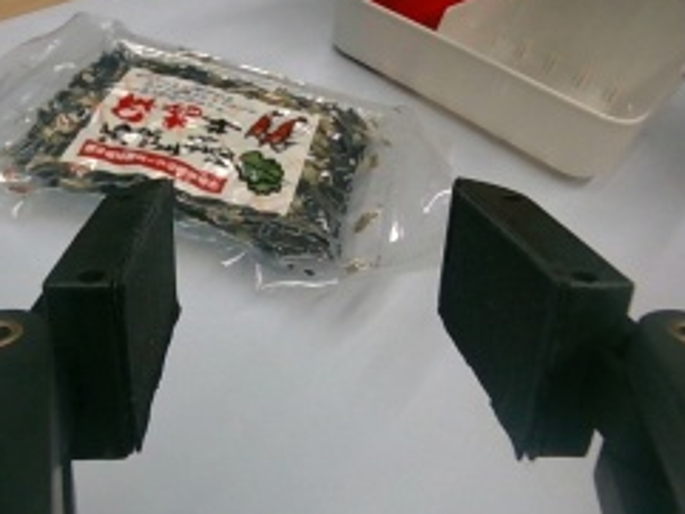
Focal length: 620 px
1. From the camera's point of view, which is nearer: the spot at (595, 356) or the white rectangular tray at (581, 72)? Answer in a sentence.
Between the spot at (595, 356) and the white rectangular tray at (581, 72), the lens is nearest to the spot at (595, 356).
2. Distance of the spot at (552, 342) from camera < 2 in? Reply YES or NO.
NO.
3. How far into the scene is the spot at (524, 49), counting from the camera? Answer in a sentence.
In this image, the depth of the spot at (524, 49) is roughly 503 mm.
